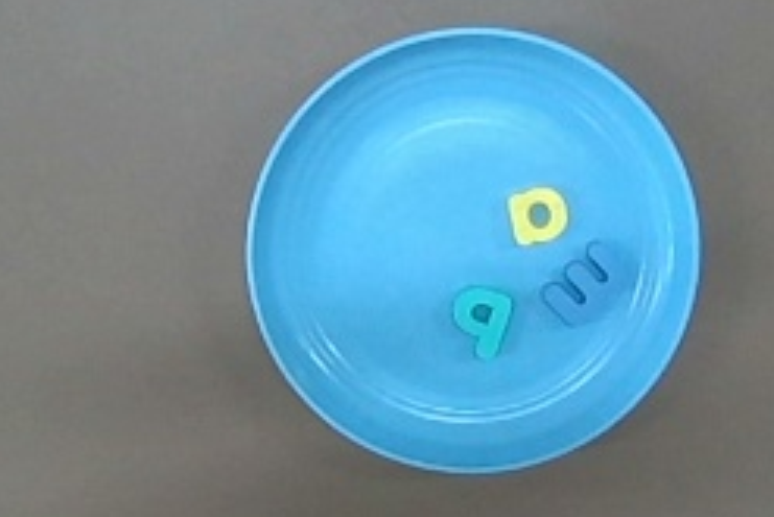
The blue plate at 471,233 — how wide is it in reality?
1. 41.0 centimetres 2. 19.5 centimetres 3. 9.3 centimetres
2
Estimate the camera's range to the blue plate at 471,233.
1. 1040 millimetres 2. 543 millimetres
2
